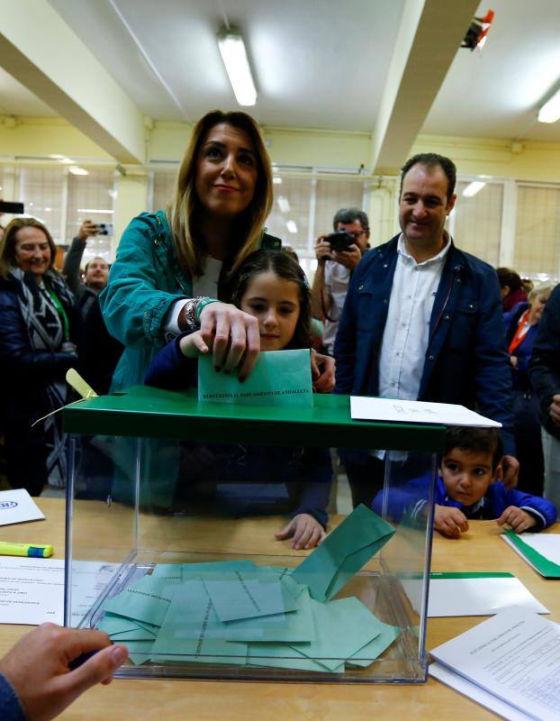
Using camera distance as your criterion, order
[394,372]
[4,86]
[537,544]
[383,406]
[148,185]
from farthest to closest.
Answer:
1. [148,185]
2. [4,86]
3. [394,372]
4. [537,544]
5. [383,406]

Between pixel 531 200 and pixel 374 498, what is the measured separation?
20.7ft

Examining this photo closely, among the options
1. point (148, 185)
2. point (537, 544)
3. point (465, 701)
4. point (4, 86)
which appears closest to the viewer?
point (465, 701)

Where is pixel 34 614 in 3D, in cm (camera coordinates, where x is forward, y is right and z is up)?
(70, -32, -33)

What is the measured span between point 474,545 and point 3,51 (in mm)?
3940

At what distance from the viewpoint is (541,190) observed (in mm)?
6043

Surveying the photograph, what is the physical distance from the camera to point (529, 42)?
3926mm

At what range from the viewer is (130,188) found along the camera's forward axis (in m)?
6.23

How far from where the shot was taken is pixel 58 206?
6.41 meters

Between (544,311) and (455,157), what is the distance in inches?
186

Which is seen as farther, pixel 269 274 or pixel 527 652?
pixel 269 274

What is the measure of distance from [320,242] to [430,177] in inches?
33.5

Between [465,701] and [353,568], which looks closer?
[465,701]

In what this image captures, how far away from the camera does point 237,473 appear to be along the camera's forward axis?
2.22 feet

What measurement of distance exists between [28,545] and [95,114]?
4.63 metres

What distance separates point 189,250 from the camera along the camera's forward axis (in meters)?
1.14

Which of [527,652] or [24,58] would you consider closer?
[527,652]

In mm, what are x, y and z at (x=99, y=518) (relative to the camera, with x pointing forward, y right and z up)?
(691, -231, -202)

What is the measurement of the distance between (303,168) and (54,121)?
2.87 meters

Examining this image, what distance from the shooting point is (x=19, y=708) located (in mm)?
454

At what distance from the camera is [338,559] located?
0.74 metres

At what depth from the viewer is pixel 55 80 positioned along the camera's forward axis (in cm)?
395

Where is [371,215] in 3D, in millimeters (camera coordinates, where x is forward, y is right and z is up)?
(6082, 1030, 1628)
